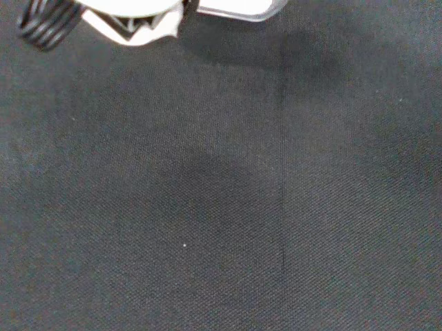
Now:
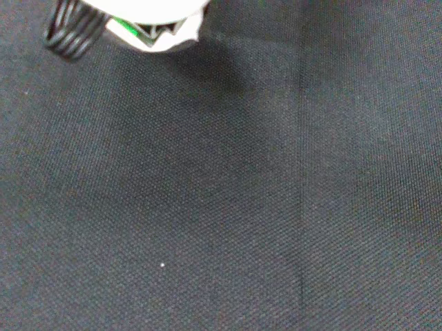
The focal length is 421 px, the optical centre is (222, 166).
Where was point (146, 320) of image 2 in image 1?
[176, 283]
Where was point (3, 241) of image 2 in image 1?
[72, 232]
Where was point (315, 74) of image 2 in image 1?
[293, 95]
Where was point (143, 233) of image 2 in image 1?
[169, 223]
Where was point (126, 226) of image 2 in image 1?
[157, 218]
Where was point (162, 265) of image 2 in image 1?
[184, 245]
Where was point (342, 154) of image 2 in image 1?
[314, 158]
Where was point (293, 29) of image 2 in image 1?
[276, 57]
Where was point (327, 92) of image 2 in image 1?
[302, 109]
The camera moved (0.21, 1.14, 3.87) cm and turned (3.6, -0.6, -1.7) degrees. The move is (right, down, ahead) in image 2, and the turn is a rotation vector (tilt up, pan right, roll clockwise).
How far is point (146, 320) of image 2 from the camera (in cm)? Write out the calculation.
Same point in image 1: (176, 283)
Lens distortion: small
Corrected for the turn = (176, 283) rotated by (-3.6, 0.6, 1.7) degrees = (176, 310)
Shift in x = 176 - 146 = 30 px
Pixels from centre = 176 - 222 = -46 px
Depth = (focal length × move right - pixels from centre × move ahead) / shift = (421 × 0.21 - (-46) × 3.87) / 30 = (88.41 - (-178.02)) / 30 = 266.43 / 30 = 8.9 cm
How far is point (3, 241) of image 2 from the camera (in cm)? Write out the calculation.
Same point in image 1: (72, 232)
Lens distortion: small
Corrected for the turn = (72, 232) rotated by (-3.6, 0.6, 1.7) degrees = (73, 255)
Shift in x = 73 - 3 = 70 px
Pixels from centre = 73 - 222 = -149 px
Depth = (focal length × move right - pixels from centre × move ahead) / shift = (421 × 0.21 - (-149) × 3.87) / 70 = (88.41 - (-576.63)) / 70 = 665.04 / 70 = 9.5 cm
